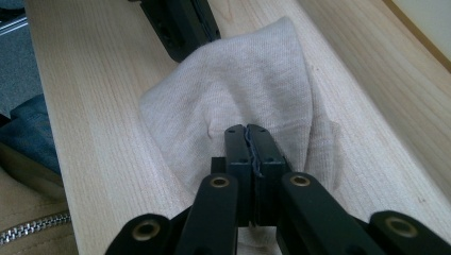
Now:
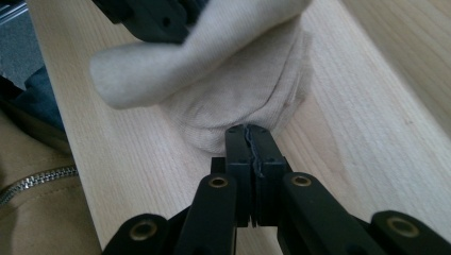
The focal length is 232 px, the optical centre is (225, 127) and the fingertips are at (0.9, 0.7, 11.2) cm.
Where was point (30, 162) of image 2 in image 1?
[14, 210]
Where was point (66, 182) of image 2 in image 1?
[53, 232]
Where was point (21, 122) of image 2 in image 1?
[4, 160]
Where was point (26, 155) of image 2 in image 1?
[10, 203]
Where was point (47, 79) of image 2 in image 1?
[38, 110]
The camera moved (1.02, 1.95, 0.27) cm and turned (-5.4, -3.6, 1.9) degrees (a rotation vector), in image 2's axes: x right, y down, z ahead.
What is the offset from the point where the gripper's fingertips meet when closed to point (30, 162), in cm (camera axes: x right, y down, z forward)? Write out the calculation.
Same point in image 1: (14, 210)
Lens distortion: small
With the camera's turn undone = (14, 210) rotated by (5.4, 3.6, -1.9) degrees = (47, 189)
Shift in y = 189 - 162 = 27 px
Pixels from centre = 189 - 127 = 62 px
Depth = (focal length * move down - pixels from centre * move ahead) / shift = (232 * 1.95 - 62 * 0.27) / 27 = (452.4 - 16.74) / 27 = 435.66 / 27 = 16.1 cm
Right of the camera ≈ -13.7 cm
Down from the camera ≈ 2.4 cm
From the fingertips = (right, down, depth) - fingertips = (-13.7, 2.4, 16.1) - (0.9, 0.7, 11.2) = (-14.6, 1.7, 4.9) cm
Is that point where the fingertips would close? no
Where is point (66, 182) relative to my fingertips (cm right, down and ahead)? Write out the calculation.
Same point in image 1: (53, 232)
Lens distortion: small
With the camera's turn undone = (53, 232) rotated by (5.4, 3.6, -1.9) degrees = (83, 208)
Shift in y = 208 - 182 = 26 px
Pixels from centre = 208 - 127 = 81 px
Depth = (focal length * move down - pixels from centre * move ahead) / shift = (232 * 1.95 - 81 * 0.27) / 26 = (452.4 - 21.87) / 26 = 430.53 / 26 = 16.6 cm
Right of the camera = (x - centre x) * depth / focal length = (66 - 225) * 16.6 / 232 = -11.4 cm
Down from the camera = (y - centre y) * depth / focal length = (182 - 127) * 16.6 / 232 = 3.9 cm
From the fingertips = (right, down, depth) - fingertips = (-11.4, 3.9, 16.6) - (0.9, 0.7, 11.2) = (-12.3, 3.2, 5.4) cm
Is that point where the fingertips would close? no
